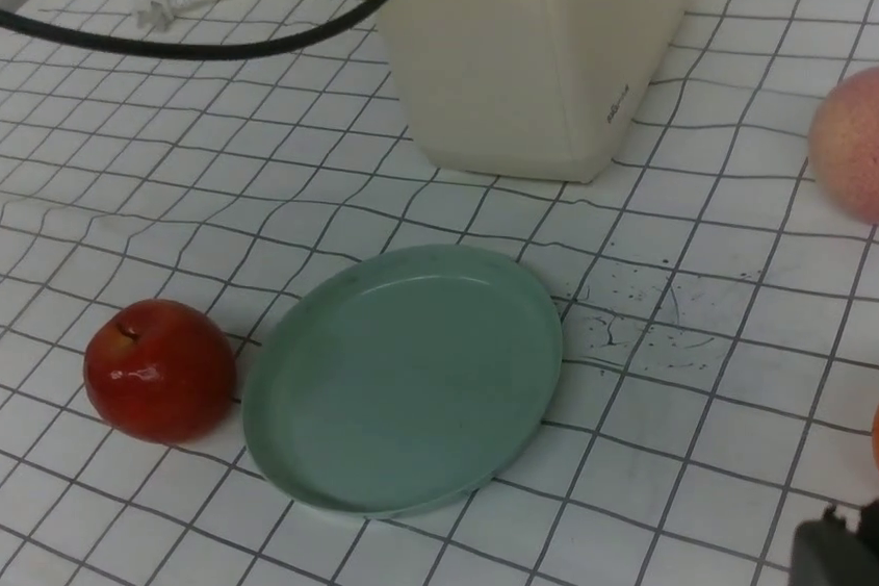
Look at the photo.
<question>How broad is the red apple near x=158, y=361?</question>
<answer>about 82 millimeters</answer>
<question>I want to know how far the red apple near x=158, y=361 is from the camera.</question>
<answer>about 519 millimeters</answer>
